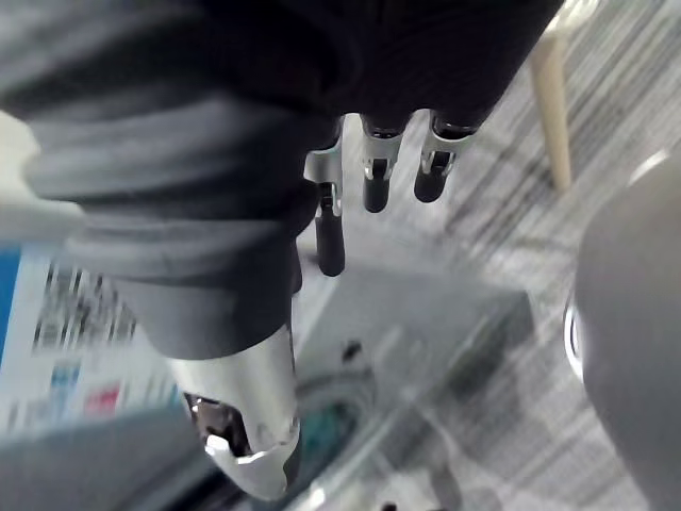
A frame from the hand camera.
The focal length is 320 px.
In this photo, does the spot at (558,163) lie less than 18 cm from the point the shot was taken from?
No

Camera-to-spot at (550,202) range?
Maybe 53.9 cm.

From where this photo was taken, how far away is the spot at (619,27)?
Around 49.6 cm.

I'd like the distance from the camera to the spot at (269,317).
About 6.1 cm from the camera.

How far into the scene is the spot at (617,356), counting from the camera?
21.6 cm, roughly.

